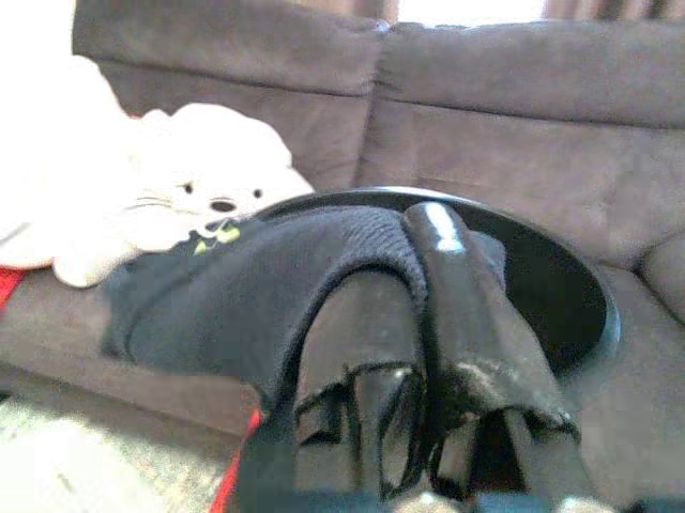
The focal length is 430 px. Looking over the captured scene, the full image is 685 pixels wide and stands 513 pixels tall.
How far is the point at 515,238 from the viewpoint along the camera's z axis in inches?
17.01

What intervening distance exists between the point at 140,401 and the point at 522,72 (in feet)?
3.312

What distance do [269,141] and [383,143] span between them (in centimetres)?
30.0

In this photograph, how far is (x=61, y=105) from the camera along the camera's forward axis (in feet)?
2.606

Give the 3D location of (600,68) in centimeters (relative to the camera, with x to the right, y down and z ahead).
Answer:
(54.0, -38.5, 91.8)

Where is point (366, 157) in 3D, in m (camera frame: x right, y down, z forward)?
(0.053, -0.222, 1.033)

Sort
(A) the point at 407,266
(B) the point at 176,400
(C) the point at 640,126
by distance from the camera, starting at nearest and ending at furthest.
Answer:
(A) the point at 407,266 → (B) the point at 176,400 → (C) the point at 640,126

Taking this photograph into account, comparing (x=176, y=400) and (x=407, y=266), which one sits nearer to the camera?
(x=407, y=266)

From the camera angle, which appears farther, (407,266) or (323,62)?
(323,62)

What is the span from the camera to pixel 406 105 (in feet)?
3.342

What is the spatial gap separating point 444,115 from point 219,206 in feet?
1.803

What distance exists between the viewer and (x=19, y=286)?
76.1cm

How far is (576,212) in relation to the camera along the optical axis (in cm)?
93.7

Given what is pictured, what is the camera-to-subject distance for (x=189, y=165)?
757 millimetres

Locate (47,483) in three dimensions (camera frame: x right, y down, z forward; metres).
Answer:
(-0.590, 0.462, 0.868)

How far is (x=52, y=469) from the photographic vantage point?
0.896 metres

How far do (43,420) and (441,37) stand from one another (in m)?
1.260

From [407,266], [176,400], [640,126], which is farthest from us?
[640,126]

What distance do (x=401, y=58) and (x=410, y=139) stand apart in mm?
193

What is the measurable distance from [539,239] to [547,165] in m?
0.613

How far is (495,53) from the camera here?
0.958 metres

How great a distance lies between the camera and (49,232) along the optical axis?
2.377 ft

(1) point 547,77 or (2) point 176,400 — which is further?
(1) point 547,77
